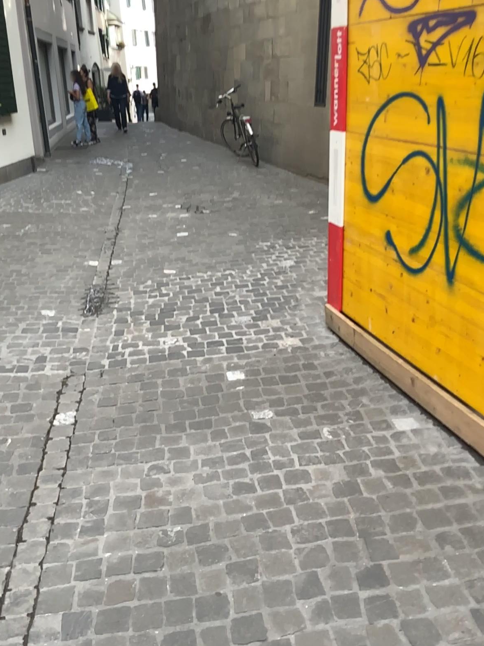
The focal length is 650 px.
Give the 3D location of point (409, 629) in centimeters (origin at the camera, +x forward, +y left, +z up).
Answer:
(185, -47, -86)

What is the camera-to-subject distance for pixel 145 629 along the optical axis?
6.25 ft

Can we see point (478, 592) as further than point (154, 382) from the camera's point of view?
No

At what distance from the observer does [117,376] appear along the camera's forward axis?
346 cm

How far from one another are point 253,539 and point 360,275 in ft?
5.57

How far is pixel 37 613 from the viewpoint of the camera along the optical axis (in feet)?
6.50

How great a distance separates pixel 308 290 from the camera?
15.0ft

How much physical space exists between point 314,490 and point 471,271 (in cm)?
103

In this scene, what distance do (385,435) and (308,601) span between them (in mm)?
978

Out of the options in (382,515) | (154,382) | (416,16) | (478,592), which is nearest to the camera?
(478,592)

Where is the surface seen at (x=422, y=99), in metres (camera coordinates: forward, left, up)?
(2.64, -0.73, 0.91)

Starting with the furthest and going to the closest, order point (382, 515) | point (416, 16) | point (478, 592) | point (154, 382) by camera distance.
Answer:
point (154, 382), point (416, 16), point (382, 515), point (478, 592)

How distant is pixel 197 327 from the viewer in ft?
13.2

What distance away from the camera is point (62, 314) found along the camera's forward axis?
170 inches

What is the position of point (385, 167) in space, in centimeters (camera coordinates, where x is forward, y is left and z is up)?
(304, -67, 73)

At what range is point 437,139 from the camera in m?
2.58

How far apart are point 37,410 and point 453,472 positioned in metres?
1.90

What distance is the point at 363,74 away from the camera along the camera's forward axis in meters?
3.11

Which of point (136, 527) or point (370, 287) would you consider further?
point (370, 287)

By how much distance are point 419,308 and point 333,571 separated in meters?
1.32

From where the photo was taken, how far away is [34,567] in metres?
2.16

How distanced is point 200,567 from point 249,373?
1.40m

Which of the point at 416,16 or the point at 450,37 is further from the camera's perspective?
the point at 416,16
